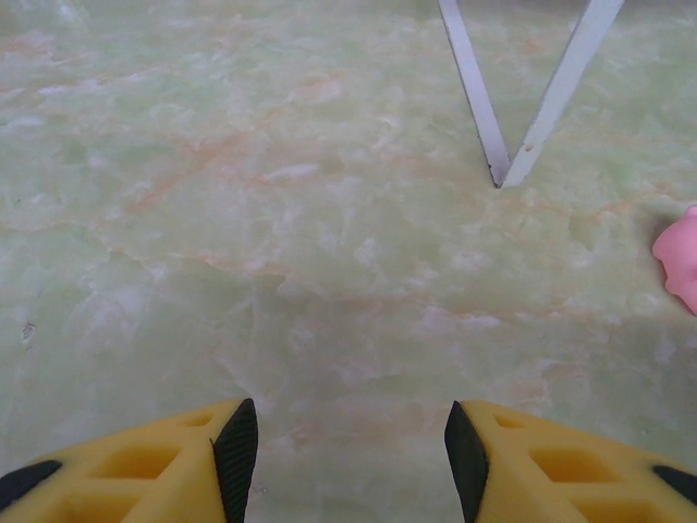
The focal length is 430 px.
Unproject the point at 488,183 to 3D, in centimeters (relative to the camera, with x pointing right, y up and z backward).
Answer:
(7.5, 4.2, -22.9)

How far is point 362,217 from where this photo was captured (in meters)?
0.220

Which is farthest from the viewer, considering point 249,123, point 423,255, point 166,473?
point 249,123

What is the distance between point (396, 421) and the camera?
18.0cm

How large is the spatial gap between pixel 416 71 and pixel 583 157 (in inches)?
4.32

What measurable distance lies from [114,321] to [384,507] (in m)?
0.144

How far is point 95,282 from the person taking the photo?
0.205 metres

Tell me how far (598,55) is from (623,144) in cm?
7.1

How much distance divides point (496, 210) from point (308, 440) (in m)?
0.144

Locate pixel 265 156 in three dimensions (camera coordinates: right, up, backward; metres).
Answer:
(-0.046, 0.058, -0.236)

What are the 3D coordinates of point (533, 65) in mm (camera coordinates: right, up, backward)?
(115, 122, -265)

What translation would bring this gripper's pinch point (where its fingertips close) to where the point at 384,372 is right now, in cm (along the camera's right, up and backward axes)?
(1.5, -1.9, -9.3)

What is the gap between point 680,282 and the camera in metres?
0.193

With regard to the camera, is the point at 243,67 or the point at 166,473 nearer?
the point at 166,473

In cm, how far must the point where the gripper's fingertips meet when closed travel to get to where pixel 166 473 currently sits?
4.4

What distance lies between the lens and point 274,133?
24.2cm

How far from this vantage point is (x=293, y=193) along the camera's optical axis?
0.741 feet

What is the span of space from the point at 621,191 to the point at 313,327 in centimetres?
17.9

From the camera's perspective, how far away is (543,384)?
186 millimetres

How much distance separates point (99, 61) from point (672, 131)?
0.347 meters

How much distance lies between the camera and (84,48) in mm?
270

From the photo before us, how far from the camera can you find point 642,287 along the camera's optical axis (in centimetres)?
20.5

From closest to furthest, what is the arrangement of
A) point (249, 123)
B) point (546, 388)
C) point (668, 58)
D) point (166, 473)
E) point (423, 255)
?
point (166, 473) < point (546, 388) < point (423, 255) < point (249, 123) < point (668, 58)

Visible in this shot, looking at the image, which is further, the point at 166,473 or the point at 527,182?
the point at 527,182

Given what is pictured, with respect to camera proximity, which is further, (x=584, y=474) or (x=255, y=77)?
(x=255, y=77)

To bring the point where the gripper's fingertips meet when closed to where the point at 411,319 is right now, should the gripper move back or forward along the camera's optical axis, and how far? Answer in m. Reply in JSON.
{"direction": "forward", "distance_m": 0.103}

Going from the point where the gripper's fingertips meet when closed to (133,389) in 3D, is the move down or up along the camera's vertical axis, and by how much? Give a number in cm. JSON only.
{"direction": "down", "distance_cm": 2.6}
